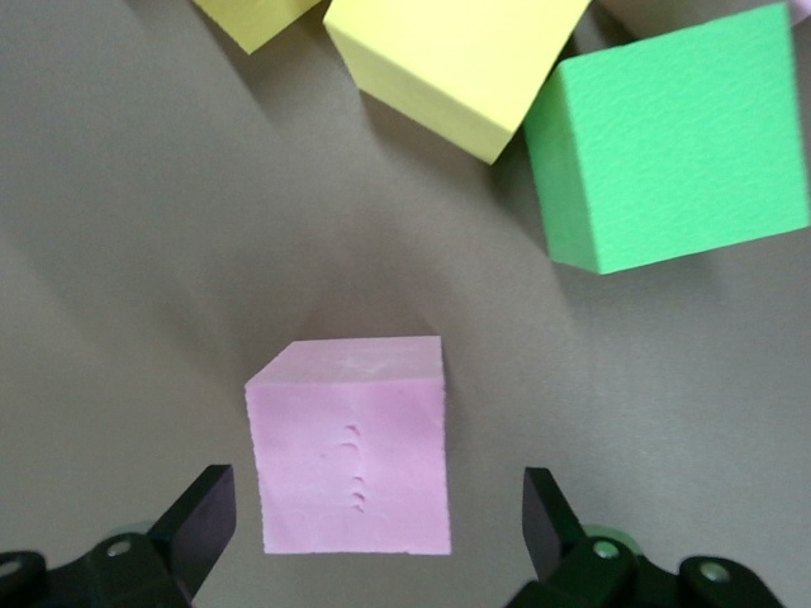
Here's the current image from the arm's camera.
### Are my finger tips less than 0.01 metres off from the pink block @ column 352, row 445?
no

